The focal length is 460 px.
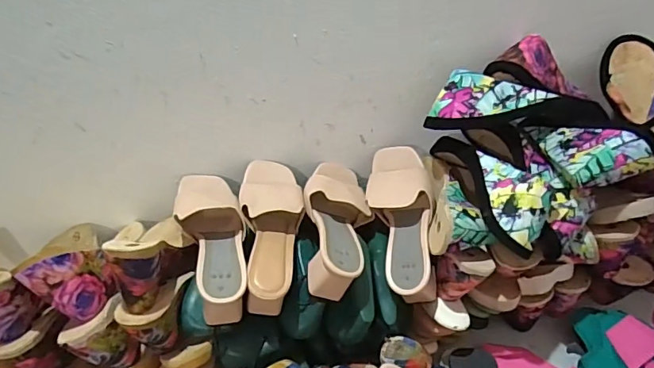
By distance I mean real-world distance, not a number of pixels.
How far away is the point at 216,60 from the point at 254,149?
0.486 ft

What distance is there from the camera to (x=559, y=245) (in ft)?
1.854

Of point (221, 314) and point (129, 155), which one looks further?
point (129, 155)

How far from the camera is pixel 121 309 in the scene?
536 millimetres

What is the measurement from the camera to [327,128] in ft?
2.274

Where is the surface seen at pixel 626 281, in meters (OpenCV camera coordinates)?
(0.411, 0.133, 0.637)

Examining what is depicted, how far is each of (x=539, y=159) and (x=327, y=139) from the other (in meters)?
0.297

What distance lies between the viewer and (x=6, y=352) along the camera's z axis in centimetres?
52.8

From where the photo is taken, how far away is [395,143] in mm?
719

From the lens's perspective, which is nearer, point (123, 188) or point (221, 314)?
point (221, 314)

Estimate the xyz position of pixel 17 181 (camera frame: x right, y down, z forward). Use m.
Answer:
(-0.459, -0.004, 0.690)

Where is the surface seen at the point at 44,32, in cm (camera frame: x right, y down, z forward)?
(-32.7, -17.6, 53.8)

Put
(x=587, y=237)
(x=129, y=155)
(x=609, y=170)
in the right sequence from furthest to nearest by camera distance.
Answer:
1. (x=129, y=155)
2. (x=587, y=237)
3. (x=609, y=170)

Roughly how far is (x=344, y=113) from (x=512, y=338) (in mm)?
408

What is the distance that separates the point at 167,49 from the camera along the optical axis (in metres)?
0.579

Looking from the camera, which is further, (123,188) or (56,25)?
(123,188)

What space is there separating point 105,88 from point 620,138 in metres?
0.622

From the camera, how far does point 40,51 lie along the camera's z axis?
0.550 meters

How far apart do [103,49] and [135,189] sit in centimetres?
21.1

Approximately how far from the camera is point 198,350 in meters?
0.574

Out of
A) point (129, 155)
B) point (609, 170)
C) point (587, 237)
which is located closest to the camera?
point (609, 170)

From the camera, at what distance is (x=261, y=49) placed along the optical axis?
1.977ft

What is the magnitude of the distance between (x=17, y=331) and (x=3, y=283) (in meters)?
0.076
